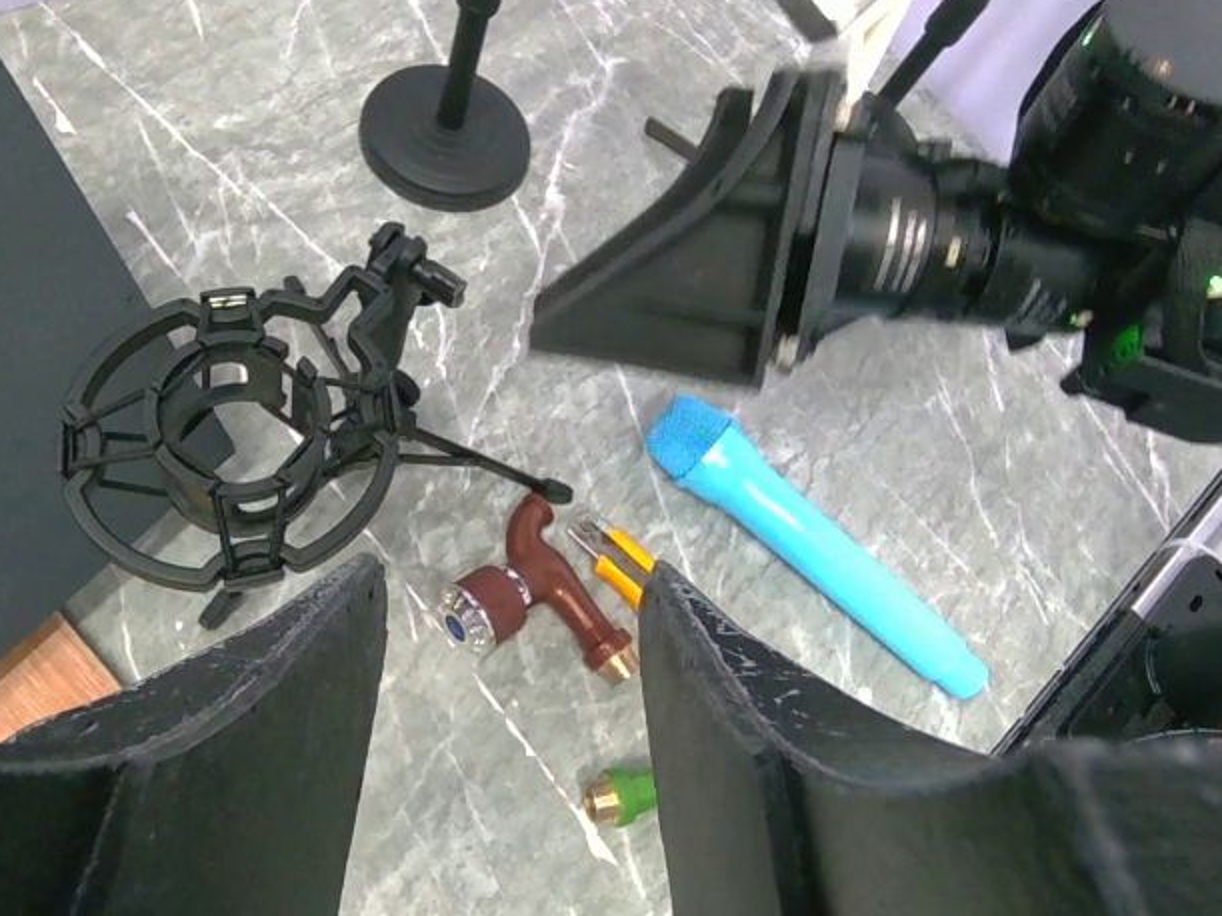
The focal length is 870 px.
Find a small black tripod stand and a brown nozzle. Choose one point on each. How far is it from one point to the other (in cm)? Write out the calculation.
Small black tripod stand: pixel (447, 143), depth ≈ 54.2 cm
Brown nozzle: pixel (489, 603), depth ≈ 41.6 cm
Offset in the image plane ≈ 27.2 cm
Depth offset = 54.2 − 41.6 = 12.6 cm
Straight-line distance = √(offset in the image plane² + depth offset²) = √(27.2² + 12.6²) = 30.0 cm
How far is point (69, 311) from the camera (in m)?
0.320
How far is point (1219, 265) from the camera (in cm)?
26.6
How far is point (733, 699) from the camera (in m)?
0.087
